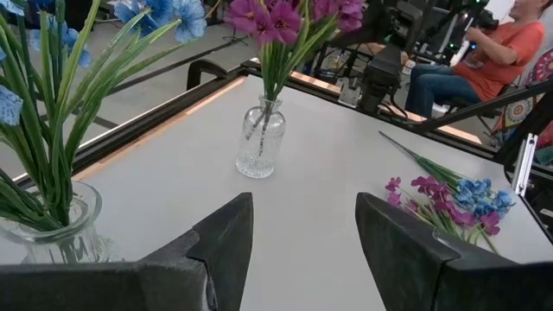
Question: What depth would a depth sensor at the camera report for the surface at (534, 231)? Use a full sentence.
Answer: The camera is separated from the surface at (534, 231) by 530 mm.

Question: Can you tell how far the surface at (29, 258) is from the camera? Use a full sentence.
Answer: The photo places the surface at (29, 258) at a depth of 176 mm.

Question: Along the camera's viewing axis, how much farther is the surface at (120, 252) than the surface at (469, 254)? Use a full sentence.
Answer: Compared with the surface at (469, 254), the surface at (120, 252) is farther from the lens by 241 mm.

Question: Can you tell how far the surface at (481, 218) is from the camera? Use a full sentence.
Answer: The surface at (481, 218) lies at roughly 496 mm from the camera.

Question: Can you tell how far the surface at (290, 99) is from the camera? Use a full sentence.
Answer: Relative to the camera, the surface at (290, 99) sits at a depth of 735 mm.

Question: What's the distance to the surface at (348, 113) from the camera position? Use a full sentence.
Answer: The distance from the camera to the surface at (348, 113) is 755 mm.

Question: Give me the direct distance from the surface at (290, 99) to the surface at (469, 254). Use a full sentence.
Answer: The distance from the surface at (290, 99) to the surface at (469, 254) is 697 mm.

